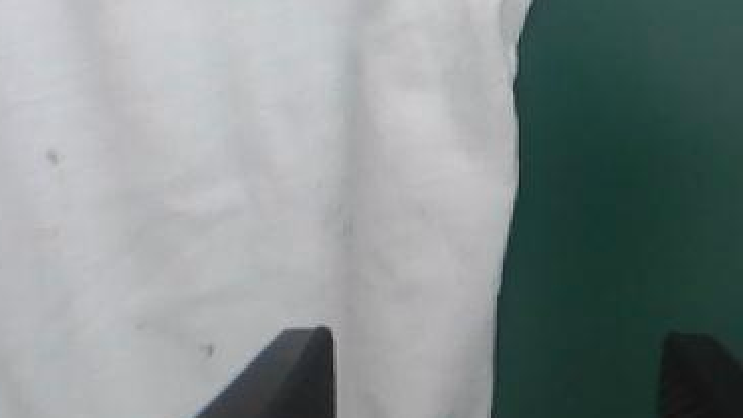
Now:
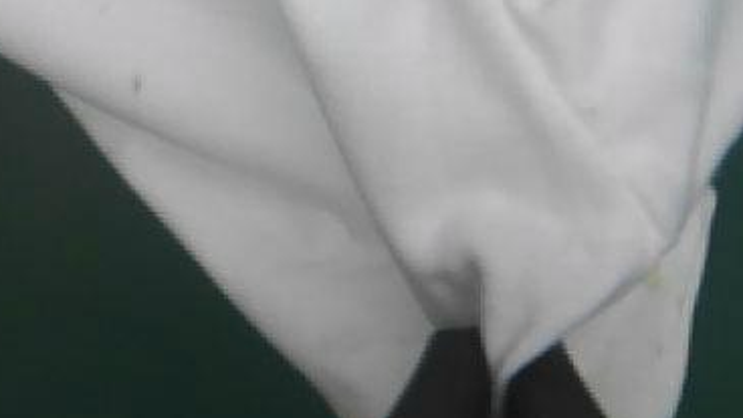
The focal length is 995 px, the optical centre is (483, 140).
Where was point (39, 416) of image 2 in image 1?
out of view
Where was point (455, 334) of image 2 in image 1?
on the gripper
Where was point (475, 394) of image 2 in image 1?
on the gripper
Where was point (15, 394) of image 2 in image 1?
out of view
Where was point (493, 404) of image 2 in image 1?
on the gripper
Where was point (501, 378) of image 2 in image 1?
on the gripper
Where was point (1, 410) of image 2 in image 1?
out of view
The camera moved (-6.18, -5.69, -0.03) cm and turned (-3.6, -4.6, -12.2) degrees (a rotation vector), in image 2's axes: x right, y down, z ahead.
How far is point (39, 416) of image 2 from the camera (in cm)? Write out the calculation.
In image 1: out of view, so can't triangulate
Estimated depth ≈ 24.1 cm
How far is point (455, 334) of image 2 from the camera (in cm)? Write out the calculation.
In image 1: it moves with the camera, so can't triangulate
Estimated depth ≈ 11.6 cm
